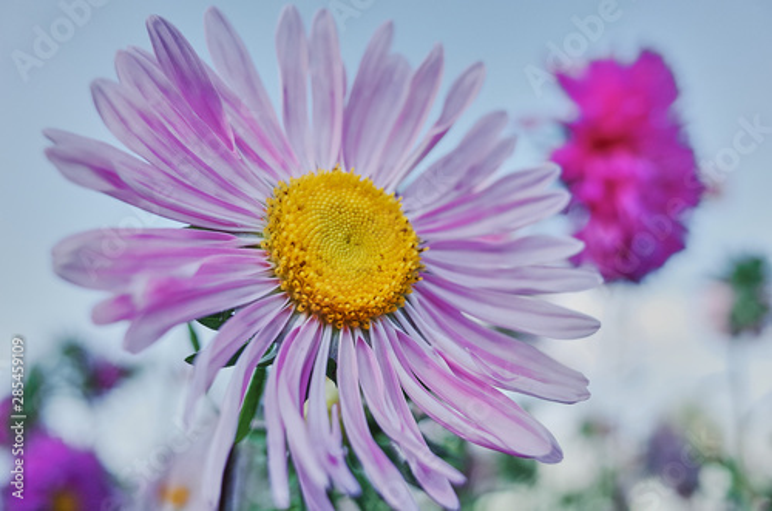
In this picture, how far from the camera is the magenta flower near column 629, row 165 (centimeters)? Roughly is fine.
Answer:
Close to 30 centimetres.
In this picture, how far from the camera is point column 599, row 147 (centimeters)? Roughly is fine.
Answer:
Close to 30 centimetres.
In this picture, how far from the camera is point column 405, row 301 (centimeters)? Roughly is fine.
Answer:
Close to 22 centimetres.
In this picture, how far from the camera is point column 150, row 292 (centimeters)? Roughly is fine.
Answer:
Close to 17 centimetres.
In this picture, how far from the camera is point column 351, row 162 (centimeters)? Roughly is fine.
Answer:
Close to 23 centimetres.
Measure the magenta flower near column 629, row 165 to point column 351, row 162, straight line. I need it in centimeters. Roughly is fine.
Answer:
About 10 centimetres, straight-line.
